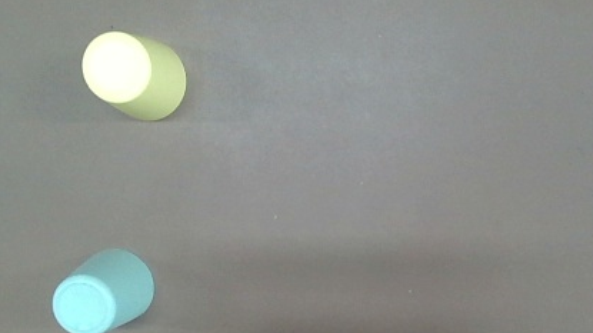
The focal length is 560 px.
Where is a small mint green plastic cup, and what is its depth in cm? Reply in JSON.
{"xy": [109, 292], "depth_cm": 47.8}
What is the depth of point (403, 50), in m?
0.52
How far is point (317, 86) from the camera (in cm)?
52.9
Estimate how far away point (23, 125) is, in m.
0.54
